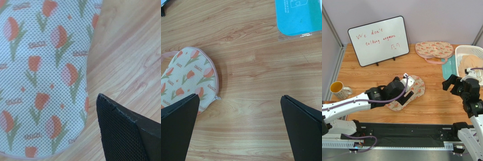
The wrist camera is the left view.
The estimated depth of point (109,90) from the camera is 316 mm.
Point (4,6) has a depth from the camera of 248 mm.
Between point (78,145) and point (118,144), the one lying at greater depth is point (78,145).
